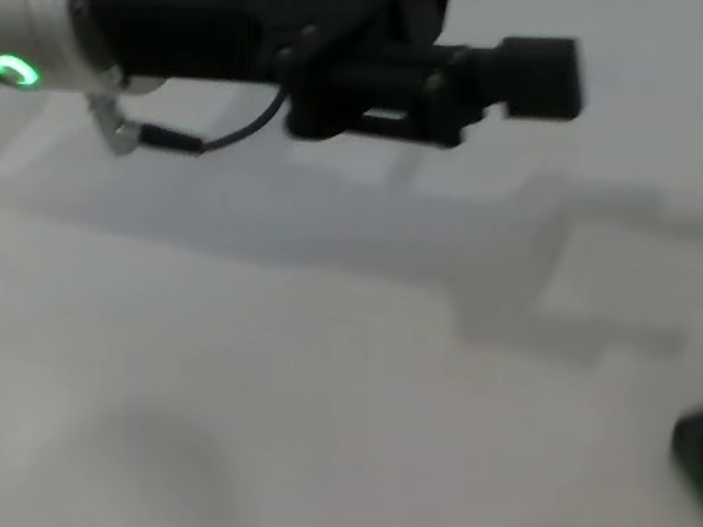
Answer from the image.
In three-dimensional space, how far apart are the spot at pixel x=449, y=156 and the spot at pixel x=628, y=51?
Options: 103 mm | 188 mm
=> 103 mm
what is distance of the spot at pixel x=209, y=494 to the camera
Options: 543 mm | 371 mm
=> 371 mm
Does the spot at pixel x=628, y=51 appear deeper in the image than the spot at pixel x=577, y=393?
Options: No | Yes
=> Yes
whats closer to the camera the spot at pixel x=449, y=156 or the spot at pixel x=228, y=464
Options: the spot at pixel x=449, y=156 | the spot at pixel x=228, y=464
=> the spot at pixel x=228, y=464
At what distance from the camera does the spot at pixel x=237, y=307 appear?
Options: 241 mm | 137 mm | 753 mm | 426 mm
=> 426 mm
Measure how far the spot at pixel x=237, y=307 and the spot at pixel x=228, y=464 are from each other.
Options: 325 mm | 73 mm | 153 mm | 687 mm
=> 73 mm
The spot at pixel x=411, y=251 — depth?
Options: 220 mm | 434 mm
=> 434 mm
